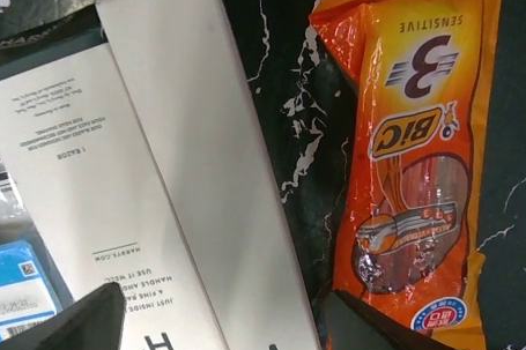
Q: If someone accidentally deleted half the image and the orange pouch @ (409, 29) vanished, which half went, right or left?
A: Right.
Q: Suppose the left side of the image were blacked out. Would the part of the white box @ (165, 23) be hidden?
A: Yes.
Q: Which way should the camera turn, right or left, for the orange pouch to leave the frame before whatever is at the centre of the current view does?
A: Left.
